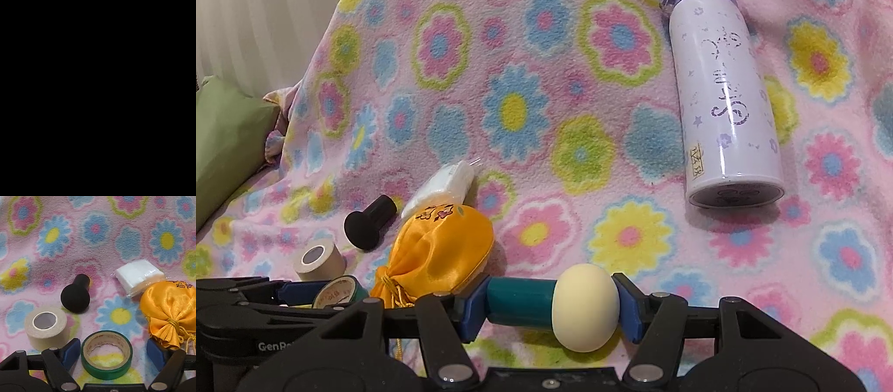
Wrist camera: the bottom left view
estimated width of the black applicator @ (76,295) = 3.5 cm.
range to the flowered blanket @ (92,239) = 21.3 cm.
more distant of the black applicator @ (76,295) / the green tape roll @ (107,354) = The black applicator.
